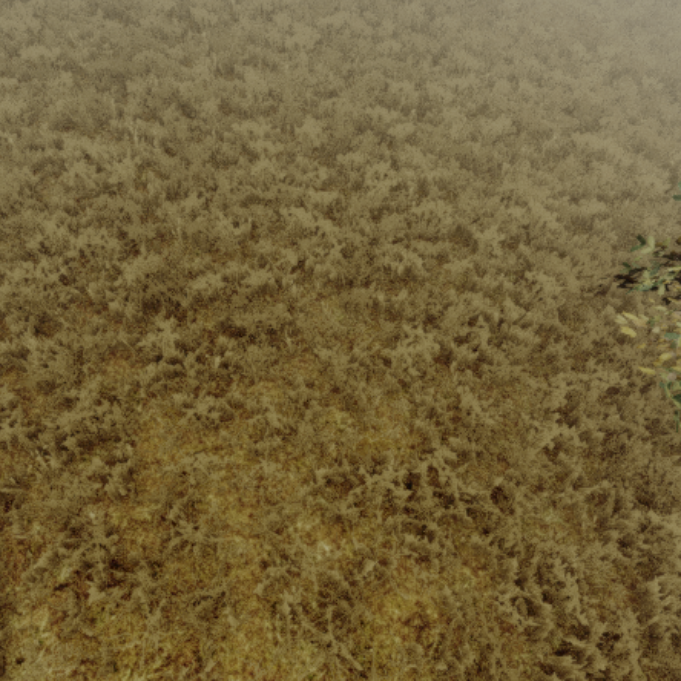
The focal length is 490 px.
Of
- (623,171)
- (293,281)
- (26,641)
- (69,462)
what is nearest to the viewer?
(26,641)

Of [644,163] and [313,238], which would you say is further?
[644,163]

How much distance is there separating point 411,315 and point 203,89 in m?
5.83

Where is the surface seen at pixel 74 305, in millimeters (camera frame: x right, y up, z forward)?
(-3404, 455, 6367)

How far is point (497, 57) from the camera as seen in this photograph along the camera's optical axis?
11498 millimetres

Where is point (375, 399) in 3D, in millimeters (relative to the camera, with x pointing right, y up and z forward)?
(447, -738, 6239)

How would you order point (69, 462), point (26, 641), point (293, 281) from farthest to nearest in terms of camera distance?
1. point (293, 281)
2. point (69, 462)
3. point (26, 641)

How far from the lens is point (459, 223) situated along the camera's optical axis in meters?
8.16

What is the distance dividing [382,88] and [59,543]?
9.92 meters

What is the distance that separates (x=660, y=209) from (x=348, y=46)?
7285 millimetres

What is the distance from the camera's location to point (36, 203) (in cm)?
743

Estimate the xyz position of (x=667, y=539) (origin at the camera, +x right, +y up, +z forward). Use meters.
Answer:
(3.58, -2.16, 5.34)

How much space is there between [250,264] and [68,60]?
20.2 feet

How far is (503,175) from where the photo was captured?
908 cm

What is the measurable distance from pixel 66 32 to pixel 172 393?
28.8ft

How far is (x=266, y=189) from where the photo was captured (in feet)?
25.1

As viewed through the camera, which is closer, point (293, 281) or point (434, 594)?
point (434, 594)

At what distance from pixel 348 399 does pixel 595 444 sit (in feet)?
10.6

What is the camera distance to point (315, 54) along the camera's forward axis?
34.8 feet

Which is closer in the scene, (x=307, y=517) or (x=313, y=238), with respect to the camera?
(x=307, y=517)

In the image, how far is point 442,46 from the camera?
1166cm

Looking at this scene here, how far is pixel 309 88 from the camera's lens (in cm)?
971

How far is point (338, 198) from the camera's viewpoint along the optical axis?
831 cm
